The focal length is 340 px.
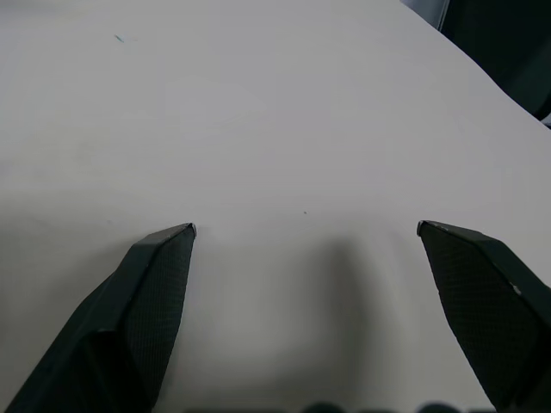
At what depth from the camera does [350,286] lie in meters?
0.110

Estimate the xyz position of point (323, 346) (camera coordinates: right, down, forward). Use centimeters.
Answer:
(1.5, 4.0, 9.6)

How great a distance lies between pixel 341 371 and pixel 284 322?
0.020 meters

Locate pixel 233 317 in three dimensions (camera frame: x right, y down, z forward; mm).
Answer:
(-11, 31, 95)

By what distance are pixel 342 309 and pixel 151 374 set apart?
0.191 ft

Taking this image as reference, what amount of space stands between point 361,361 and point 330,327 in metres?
0.012

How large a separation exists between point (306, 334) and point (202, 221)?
48 mm

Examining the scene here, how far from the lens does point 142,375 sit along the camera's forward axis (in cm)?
6.5

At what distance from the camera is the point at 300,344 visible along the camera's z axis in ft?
0.312

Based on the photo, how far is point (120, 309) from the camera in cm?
6.0

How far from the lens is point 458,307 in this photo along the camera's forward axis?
0.266 ft

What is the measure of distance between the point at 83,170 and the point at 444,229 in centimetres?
11.5

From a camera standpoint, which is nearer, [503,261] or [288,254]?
[503,261]

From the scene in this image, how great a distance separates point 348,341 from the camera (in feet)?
0.323

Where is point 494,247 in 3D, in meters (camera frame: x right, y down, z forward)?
(0.049, 0.009, 0.073)

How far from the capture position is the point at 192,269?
0.101 metres

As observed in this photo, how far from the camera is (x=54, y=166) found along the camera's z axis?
115mm

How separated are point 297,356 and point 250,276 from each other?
0.087ft

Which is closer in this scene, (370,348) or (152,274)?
(152,274)

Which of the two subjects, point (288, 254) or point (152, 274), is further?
point (288, 254)

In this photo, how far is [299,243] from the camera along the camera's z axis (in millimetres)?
116
